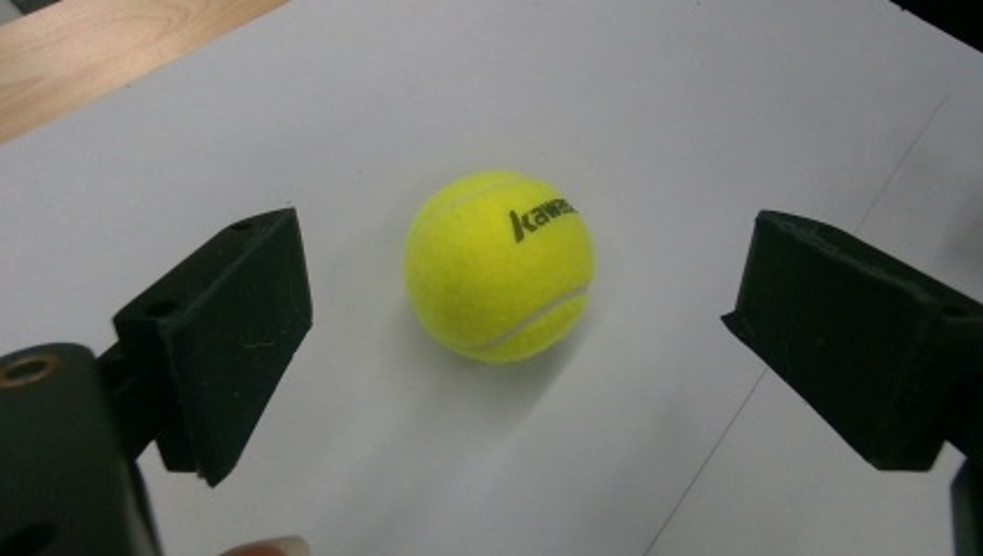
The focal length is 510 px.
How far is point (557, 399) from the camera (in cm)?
19.3
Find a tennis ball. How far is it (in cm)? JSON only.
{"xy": [499, 253], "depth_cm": 14.7}
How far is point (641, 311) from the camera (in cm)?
21.4
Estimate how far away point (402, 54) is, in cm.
26.5
